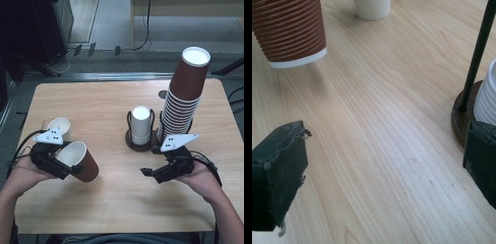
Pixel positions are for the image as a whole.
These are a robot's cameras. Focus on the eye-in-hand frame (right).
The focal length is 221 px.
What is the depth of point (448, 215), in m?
0.17
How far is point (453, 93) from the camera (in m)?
0.24
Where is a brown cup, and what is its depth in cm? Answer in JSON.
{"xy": [287, 30], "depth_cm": 19.2}
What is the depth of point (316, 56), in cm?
21.7
